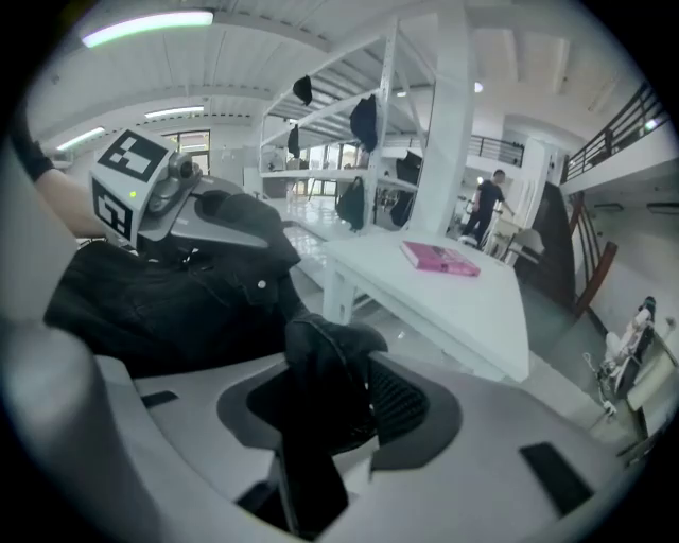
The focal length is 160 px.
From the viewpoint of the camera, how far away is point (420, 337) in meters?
1.149

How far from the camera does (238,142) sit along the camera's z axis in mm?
3092

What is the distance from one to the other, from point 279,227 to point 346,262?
0.936 feet

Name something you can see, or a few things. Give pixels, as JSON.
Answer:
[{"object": "garment", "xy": [317, 371]}]

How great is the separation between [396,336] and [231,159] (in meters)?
5.329

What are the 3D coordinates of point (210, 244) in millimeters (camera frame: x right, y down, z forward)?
(-127, -27, 125)

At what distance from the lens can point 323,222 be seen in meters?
1.339

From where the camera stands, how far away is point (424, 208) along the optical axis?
932 mm

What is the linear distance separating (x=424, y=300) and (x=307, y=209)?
5.661 ft

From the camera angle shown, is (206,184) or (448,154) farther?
(448,154)

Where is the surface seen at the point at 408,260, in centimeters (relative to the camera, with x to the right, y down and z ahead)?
(20.3, -3.9, 47.5)

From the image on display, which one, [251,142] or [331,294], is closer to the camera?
[331,294]

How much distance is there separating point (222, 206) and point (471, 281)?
59.0cm

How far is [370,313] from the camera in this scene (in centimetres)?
135.4

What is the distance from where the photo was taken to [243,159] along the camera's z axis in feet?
11.113

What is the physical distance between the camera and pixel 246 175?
3.659 meters

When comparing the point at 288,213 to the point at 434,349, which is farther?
the point at 288,213

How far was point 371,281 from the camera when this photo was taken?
388mm
